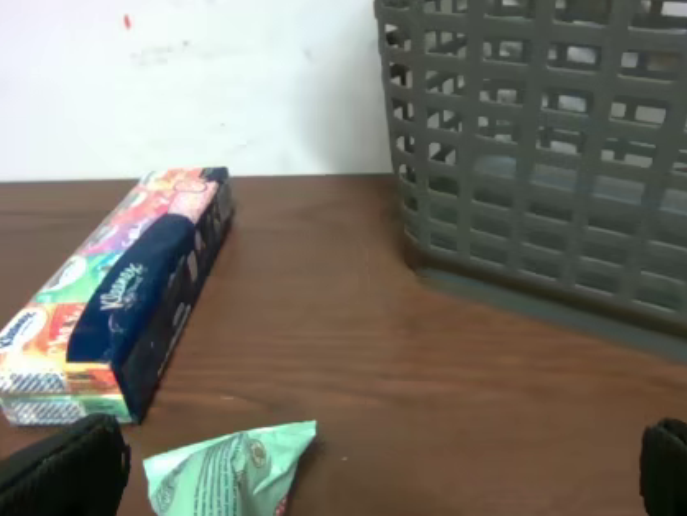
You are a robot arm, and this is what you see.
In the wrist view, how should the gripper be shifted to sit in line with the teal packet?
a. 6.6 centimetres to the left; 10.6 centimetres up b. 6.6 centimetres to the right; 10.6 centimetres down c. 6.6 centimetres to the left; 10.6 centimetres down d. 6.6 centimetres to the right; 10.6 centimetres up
c. 6.6 centimetres to the left; 10.6 centimetres down
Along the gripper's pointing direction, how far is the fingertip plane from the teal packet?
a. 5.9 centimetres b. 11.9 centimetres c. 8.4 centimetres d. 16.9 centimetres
c. 8.4 centimetres
